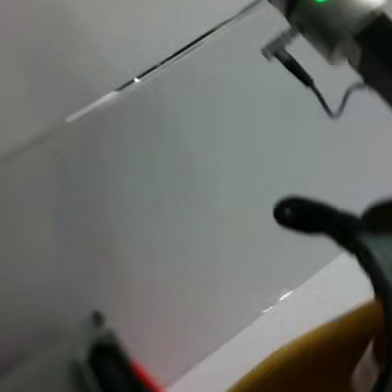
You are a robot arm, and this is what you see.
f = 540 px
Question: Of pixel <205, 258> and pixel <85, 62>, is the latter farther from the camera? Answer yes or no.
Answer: No

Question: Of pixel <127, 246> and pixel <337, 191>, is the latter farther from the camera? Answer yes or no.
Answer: Yes

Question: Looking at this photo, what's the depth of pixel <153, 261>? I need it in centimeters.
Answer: 70.2 cm

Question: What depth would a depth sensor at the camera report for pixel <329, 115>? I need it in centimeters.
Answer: 77.8 cm

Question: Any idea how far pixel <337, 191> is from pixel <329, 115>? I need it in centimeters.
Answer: 12.0 cm

